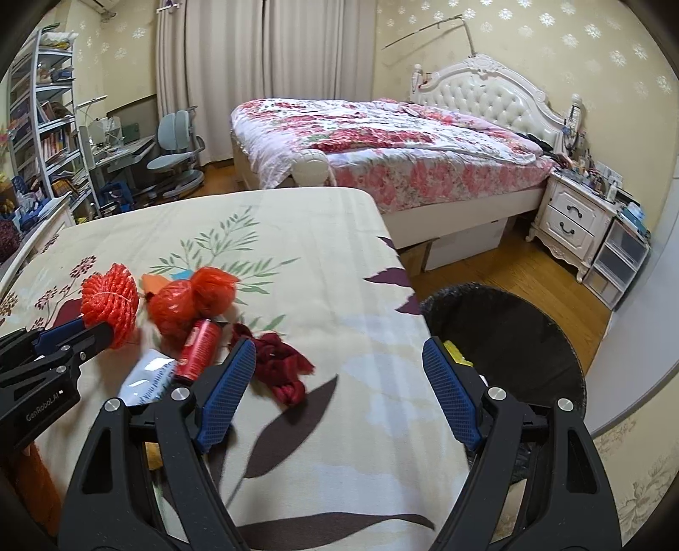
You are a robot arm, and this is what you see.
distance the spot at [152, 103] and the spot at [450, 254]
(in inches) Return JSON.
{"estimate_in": 121}
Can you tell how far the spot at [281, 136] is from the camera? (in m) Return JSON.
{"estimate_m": 0.72}
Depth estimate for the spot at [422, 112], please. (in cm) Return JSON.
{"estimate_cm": 164}
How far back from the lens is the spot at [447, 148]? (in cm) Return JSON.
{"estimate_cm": 84}
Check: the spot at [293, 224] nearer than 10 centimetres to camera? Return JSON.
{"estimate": false}
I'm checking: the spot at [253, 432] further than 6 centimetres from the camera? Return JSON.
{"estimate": true}
